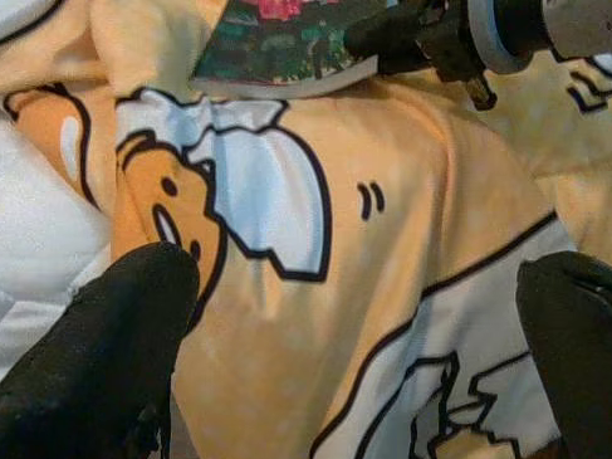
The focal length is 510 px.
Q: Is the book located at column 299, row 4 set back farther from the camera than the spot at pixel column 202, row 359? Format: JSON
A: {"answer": true}
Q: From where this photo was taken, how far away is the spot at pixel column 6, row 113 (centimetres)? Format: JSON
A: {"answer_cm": 40.1}
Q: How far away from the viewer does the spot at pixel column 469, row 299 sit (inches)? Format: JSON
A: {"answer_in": 12.3}
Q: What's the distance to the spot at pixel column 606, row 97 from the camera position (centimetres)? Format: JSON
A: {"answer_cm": 34.7}
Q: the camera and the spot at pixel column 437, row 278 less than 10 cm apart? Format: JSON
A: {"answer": false}
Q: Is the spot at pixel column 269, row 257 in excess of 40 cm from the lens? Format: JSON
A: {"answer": false}
